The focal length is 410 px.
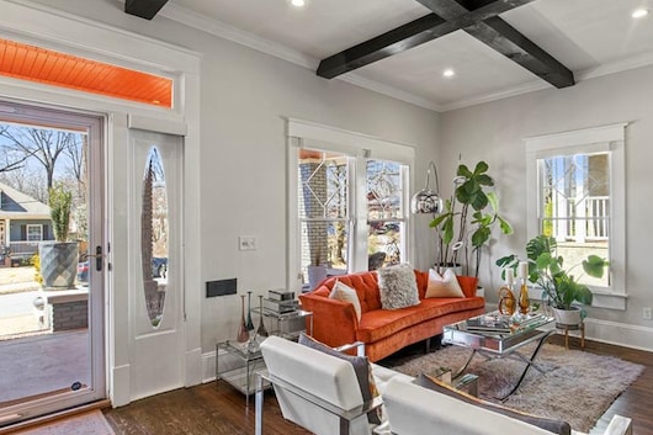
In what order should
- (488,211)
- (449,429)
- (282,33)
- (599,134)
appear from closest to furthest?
(449,429), (282,33), (599,134), (488,211)

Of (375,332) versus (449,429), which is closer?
(449,429)

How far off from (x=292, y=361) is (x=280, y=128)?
104 inches

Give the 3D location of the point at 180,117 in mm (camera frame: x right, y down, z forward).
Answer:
(-1185, -814, 3459)

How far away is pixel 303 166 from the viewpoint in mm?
4511

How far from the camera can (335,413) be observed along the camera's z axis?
1.83m

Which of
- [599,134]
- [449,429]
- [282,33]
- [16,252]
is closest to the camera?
[449,429]

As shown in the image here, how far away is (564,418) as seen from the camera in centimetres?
270

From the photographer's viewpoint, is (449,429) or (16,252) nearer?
(449,429)

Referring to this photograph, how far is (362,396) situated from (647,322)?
3.97 meters

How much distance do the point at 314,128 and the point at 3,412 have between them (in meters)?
3.39

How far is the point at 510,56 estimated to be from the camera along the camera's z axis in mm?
3827

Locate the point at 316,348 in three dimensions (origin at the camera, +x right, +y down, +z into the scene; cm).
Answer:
(-5, 69, 217)

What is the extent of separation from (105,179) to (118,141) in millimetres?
302

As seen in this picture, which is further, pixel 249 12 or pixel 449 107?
pixel 449 107

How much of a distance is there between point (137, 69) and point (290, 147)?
147 centimetres

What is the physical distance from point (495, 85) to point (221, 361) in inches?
176

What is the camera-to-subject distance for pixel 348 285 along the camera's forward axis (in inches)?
165

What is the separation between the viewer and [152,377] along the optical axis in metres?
3.30

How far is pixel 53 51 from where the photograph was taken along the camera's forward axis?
2936 millimetres

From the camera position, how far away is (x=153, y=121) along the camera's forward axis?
10.8 feet

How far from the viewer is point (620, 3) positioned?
3.13m

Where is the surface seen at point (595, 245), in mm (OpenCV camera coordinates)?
(3124, 329, 4568)
